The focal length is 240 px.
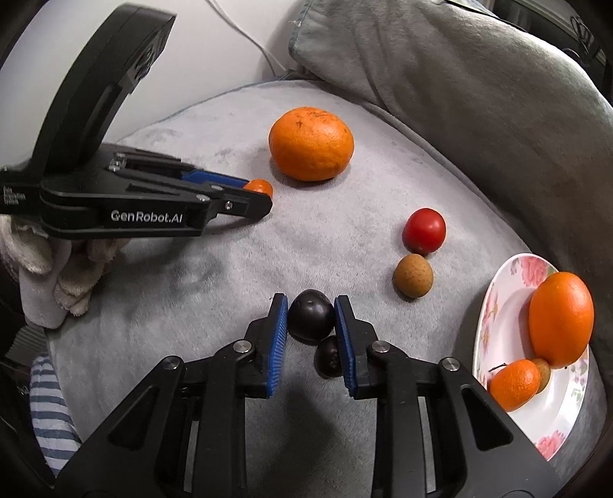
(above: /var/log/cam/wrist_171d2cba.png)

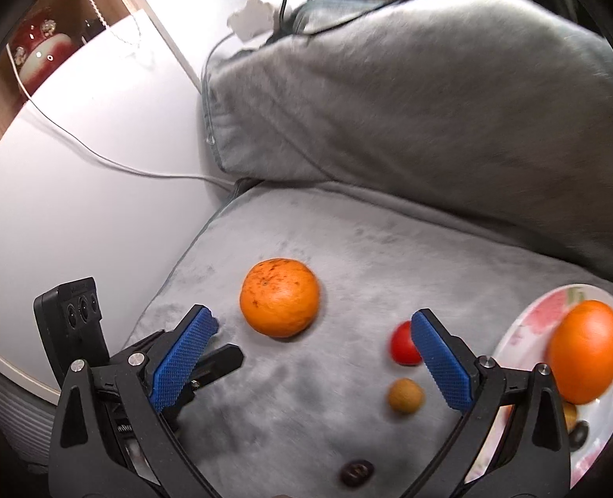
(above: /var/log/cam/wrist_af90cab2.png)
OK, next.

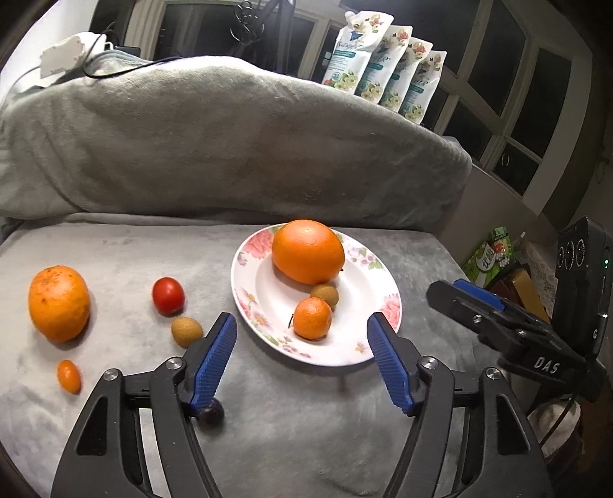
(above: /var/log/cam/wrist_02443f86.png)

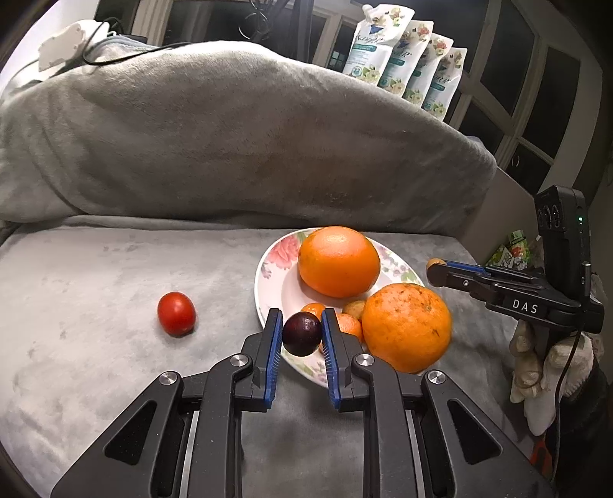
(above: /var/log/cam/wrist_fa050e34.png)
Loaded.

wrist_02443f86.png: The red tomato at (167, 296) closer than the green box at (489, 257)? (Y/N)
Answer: Y.
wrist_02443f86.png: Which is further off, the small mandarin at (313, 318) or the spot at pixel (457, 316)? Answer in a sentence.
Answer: As for the small mandarin at (313, 318) and the spot at pixel (457, 316), the farther away is the small mandarin at (313, 318).
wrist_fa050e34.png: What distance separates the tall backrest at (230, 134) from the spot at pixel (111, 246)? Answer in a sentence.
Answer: Measured in 3D, the distance from the tall backrest at (230, 134) to the spot at pixel (111, 246) is 6.9 inches.
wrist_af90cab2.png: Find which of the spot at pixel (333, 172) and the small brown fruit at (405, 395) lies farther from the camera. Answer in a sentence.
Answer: As for the spot at pixel (333, 172) and the small brown fruit at (405, 395), the farther away is the spot at pixel (333, 172).
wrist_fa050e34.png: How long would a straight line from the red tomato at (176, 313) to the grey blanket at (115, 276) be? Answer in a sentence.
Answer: The real-world distance between the red tomato at (176, 313) and the grey blanket at (115, 276) is approximately 3.7 inches.
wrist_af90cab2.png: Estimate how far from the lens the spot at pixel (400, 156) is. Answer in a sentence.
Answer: The camera depth at the spot at pixel (400, 156) is 7.3 inches.
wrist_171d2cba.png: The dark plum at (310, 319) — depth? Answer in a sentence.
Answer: The z-distance from the camera to the dark plum at (310, 319) is 4.4 inches.
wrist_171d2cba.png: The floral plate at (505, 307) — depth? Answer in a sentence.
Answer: Measured from the camera, the floral plate at (505, 307) is 4.9 inches away.
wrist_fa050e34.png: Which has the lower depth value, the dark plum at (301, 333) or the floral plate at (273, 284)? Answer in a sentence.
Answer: Of the dark plum at (301, 333) and the floral plate at (273, 284), the lower depth value goes to the dark plum.
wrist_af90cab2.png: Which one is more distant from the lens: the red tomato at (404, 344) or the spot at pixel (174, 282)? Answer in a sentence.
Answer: Between the red tomato at (404, 344) and the spot at pixel (174, 282), the object deeper in the scene is the spot at pixel (174, 282).
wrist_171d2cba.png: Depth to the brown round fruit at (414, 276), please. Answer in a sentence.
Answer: The brown round fruit at (414, 276) lies at roughly 5.2 inches from the camera.
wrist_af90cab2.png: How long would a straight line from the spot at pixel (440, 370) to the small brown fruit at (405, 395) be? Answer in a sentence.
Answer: The distance from the spot at pixel (440, 370) to the small brown fruit at (405, 395) is 3.0 inches.
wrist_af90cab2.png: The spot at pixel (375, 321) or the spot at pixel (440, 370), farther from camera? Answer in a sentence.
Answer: Between the spot at pixel (375, 321) and the spot at pixel (440, 370), the greater distance from the camera belongs to the spot at pixel (375, 321).
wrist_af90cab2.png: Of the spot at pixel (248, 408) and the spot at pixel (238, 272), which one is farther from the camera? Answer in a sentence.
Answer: Of the pair the spot at pixel (238, 272) and the spot at pixel (248, 408), the one farther out is the spot at pixel (238, 272).
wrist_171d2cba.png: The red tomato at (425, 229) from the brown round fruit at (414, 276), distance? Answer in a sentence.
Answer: The estimated distance from the brown round fruit at (414, 276) to the red tomato at (425, 229) is 1.5 inches.
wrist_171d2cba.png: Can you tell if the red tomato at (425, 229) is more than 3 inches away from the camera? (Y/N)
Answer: Y.
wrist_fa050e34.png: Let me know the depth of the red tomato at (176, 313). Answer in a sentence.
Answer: The red tomato at (176, 313) lies at roughly 6.0 inches from the camera.
